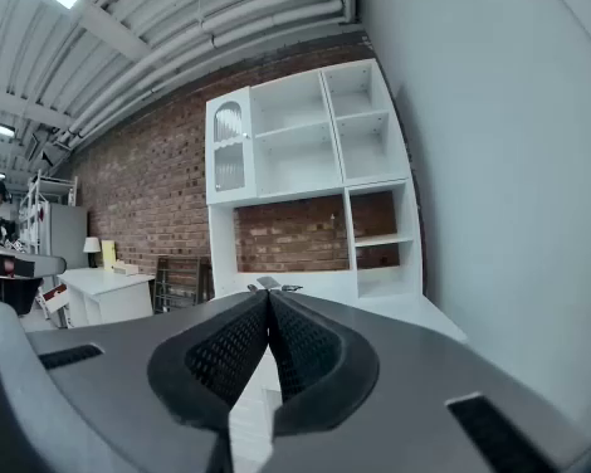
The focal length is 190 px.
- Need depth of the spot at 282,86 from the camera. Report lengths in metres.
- Roughly 0.842 m.
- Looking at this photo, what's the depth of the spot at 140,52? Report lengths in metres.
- Roughly 0.834 m.
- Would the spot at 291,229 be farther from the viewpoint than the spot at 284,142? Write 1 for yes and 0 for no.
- 1
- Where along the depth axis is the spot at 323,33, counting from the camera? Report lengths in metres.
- Roughly 0.993 m.
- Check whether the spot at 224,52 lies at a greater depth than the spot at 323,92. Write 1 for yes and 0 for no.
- 1
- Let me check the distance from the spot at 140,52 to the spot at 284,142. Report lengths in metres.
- Roughly 1.682 m.
